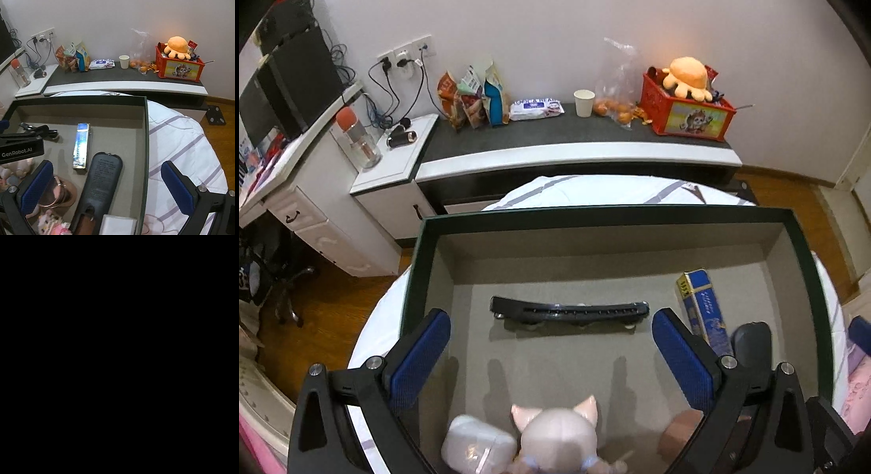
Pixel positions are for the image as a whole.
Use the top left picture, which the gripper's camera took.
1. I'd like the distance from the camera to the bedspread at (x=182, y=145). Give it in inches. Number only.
7.2
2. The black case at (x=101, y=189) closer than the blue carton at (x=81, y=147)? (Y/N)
Y
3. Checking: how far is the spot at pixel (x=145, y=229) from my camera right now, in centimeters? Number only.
11.5
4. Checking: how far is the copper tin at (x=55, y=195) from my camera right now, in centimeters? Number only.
10.4
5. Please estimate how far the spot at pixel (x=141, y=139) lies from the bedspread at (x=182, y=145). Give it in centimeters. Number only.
6.8
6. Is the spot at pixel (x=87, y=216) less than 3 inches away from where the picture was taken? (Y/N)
N
